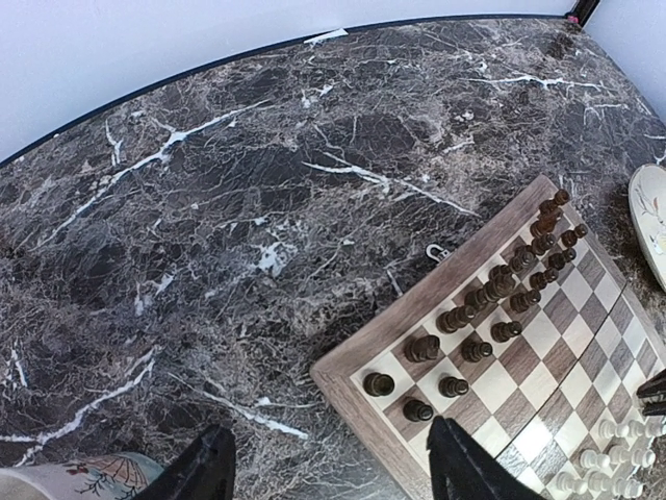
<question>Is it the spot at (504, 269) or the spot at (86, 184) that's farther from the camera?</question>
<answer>The spot at (86, 184).</answer>
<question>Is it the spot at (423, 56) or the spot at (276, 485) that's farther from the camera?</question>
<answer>The spot at (423, 56).</answer>
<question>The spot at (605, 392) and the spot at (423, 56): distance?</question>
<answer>Around 16.3 inches.</answer>
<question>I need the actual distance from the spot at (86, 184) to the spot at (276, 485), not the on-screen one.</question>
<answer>Around 12.8 inches.</answer>
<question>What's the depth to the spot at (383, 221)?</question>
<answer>Around 11.9 inches.</answer>
